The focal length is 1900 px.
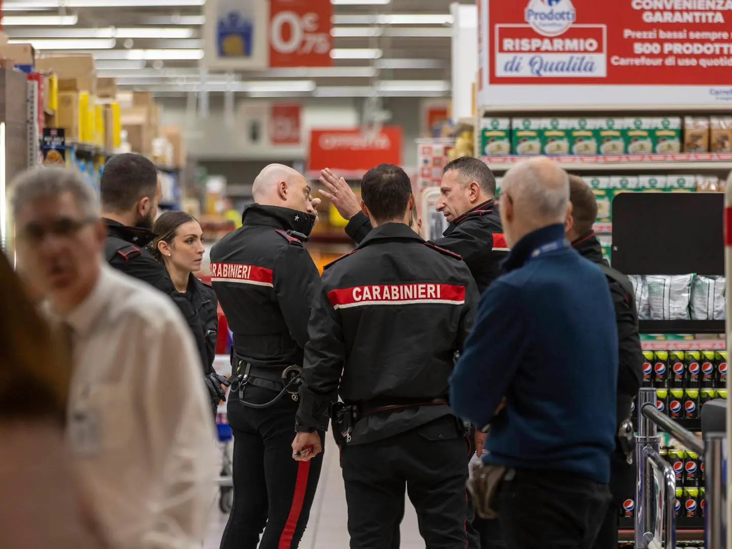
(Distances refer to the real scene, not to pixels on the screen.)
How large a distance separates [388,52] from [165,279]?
3412 cm

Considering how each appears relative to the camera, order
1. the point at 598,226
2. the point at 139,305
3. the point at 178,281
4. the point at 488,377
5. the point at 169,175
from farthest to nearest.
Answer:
the point at 169,175 > the point at 598,226 > the point at 178,281 > the point at 488,377 > the point at 139,305

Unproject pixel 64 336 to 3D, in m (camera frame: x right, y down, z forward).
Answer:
(-0.52, 0.11, 3.28)

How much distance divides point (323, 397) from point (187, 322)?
0.84m

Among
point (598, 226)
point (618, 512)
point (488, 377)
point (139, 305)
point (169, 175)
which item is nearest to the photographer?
point (139, 305)

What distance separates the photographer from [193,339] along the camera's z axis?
24.2 feet

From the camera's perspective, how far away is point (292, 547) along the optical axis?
7258mm

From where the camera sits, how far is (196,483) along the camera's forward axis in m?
3.34

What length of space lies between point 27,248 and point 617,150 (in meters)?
8.50

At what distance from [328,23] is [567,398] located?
17.5 metres

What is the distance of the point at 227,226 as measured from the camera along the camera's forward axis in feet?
103

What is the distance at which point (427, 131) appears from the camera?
3503 cm

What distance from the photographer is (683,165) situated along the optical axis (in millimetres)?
11305

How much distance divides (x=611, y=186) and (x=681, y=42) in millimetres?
1055

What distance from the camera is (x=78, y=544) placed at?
3109 millimetres

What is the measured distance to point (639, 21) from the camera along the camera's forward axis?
11.7 m

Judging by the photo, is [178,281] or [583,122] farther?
[583,122]

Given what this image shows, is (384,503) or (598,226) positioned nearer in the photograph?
(384,503)

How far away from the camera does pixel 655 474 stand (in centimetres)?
676

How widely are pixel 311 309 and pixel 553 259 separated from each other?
2.16m

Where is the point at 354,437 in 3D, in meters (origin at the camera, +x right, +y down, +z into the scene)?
(-0.04, 0.55, 6.44)

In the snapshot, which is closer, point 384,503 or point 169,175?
point 384,503

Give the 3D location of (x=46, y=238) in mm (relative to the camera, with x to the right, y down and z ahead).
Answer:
(-564, -63, 3354)
